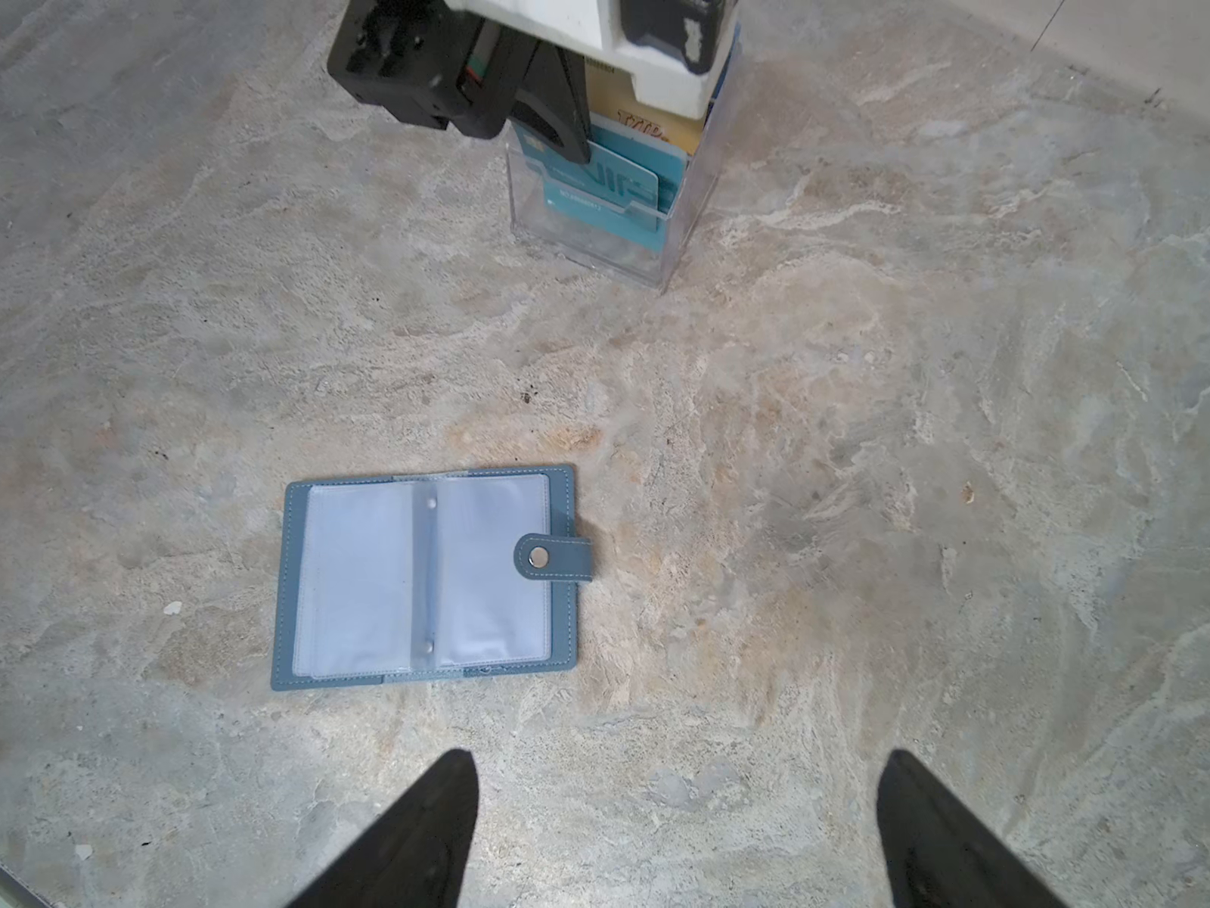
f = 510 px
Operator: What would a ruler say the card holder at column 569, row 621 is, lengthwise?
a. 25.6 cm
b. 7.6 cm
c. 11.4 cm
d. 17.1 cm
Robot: d
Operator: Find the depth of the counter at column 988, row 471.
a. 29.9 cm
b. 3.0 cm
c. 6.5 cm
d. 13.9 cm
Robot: a
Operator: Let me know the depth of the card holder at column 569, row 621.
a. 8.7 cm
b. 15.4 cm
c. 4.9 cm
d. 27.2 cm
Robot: d
